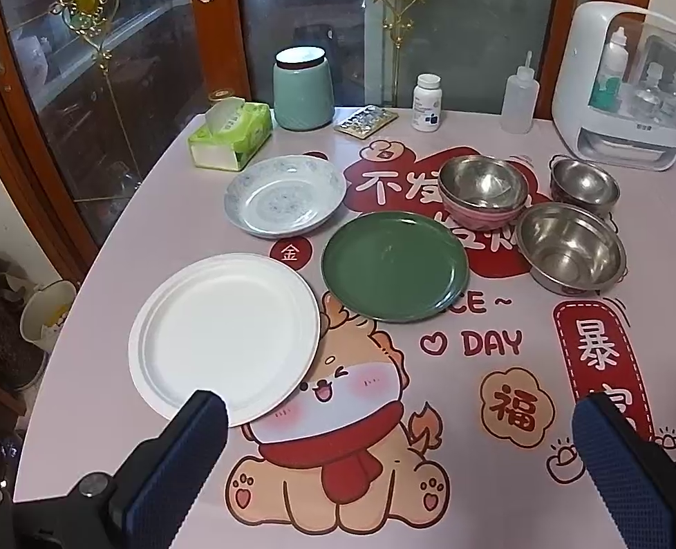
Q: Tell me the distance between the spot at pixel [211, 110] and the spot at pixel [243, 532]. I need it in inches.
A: 23.4
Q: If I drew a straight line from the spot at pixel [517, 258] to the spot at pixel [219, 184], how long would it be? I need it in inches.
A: 18.4
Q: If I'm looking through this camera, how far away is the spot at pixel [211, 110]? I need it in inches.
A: 25.1
